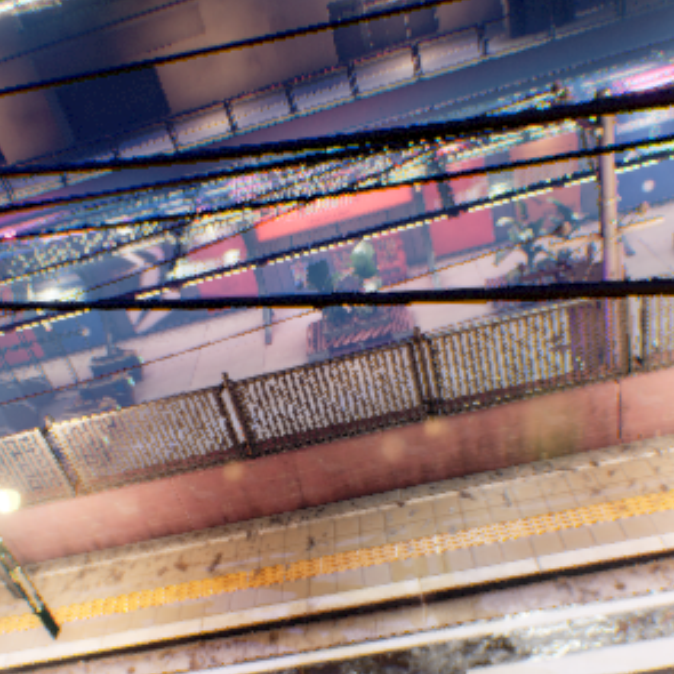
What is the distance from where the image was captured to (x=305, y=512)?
1010cm

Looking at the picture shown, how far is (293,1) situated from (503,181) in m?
23.2

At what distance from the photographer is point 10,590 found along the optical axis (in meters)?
10.1

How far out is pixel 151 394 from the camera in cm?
2881

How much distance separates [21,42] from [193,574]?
47.8 m

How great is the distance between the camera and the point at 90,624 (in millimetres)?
9077

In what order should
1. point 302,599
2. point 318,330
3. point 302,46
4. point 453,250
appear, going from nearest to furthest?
point 302,599 → point 318,330 → point 453,250 → point 302,46

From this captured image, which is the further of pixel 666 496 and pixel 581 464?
pixel 581 464

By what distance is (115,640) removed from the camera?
8.70 meters

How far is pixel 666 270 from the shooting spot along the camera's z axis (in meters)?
27.3

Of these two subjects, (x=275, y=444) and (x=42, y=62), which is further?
(x=42, y=62)

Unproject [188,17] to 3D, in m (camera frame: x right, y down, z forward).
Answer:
(-9.28, -19.00, 48.61)

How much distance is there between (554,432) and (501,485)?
968mm

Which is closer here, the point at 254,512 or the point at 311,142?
the point at 311,142

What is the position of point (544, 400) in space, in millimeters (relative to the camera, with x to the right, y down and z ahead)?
(2649, 899, 9508)

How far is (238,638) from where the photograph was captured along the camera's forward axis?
8522 millimetres

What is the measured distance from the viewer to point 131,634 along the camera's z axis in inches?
344

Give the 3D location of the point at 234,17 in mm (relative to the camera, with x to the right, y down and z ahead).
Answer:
(-6433, -18853, 48408)

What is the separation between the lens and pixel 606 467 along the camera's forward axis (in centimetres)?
953

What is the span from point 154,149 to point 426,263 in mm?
16399

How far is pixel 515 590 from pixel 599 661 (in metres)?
1.29

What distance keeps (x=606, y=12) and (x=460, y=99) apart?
12894mm

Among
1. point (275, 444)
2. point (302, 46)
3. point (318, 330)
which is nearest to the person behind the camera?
point (275, 444)
